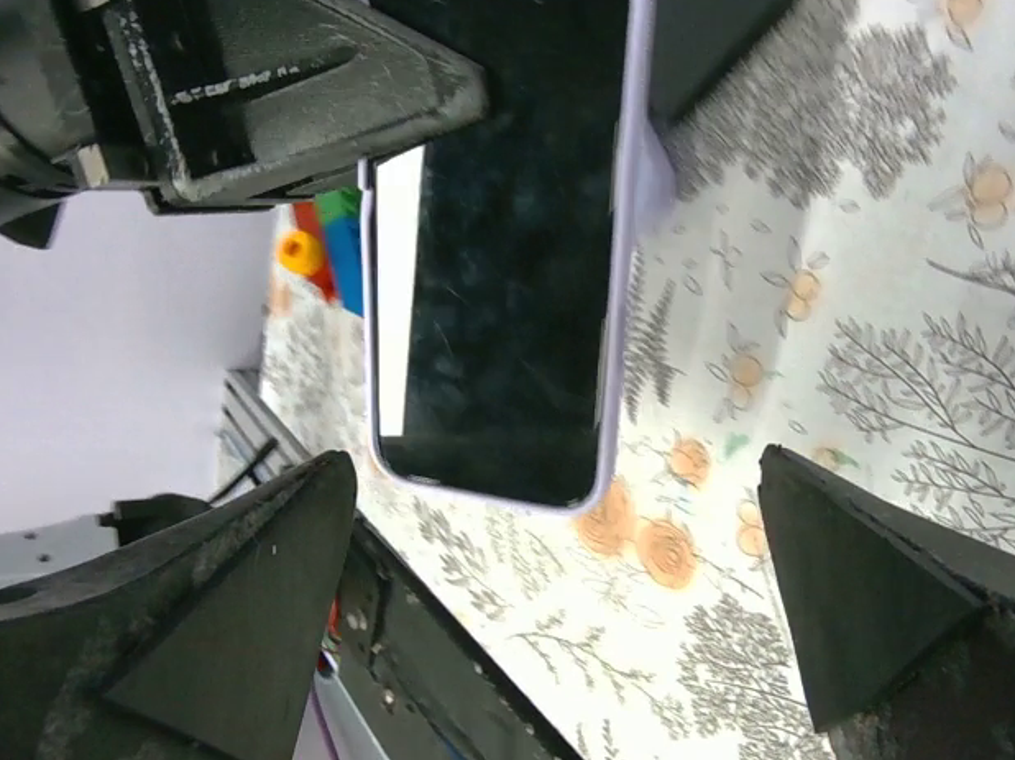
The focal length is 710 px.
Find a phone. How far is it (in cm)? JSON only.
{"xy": [501, 209], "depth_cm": 18.4}
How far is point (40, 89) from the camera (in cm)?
19.0
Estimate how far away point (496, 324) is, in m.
0.191
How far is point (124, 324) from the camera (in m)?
0.688
